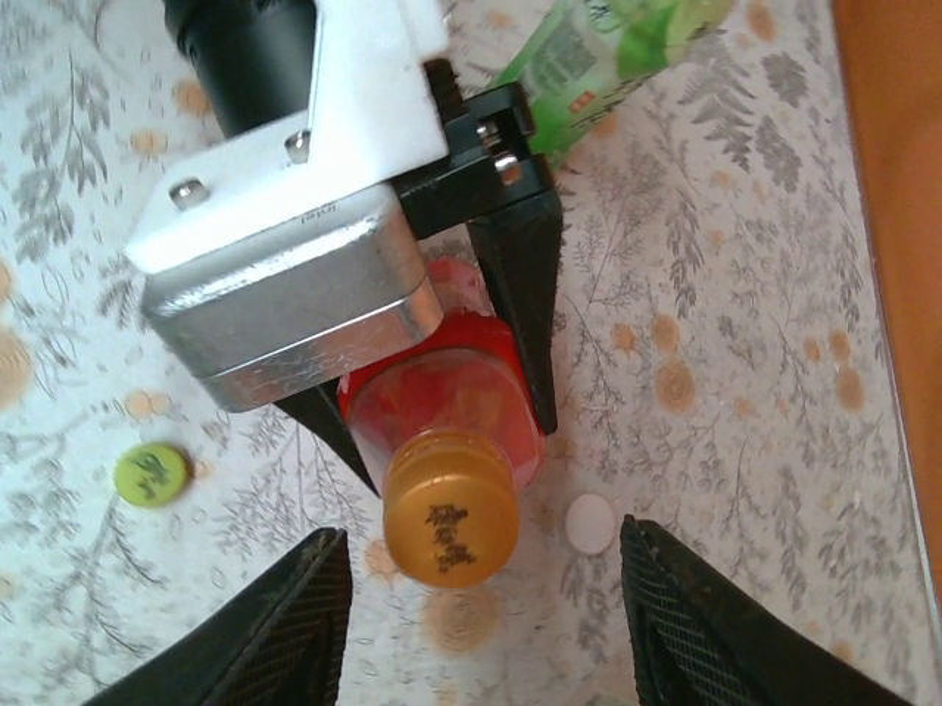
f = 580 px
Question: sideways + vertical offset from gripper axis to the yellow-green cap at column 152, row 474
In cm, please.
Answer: 15.2 cm to the left; 9.6 cm down

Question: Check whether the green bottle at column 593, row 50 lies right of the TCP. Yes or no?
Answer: yes

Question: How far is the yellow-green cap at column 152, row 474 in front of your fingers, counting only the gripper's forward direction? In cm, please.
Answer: 14.1 cm

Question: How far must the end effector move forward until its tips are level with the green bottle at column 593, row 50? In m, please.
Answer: 0.231 m

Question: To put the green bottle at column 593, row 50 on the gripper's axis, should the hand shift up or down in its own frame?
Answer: up

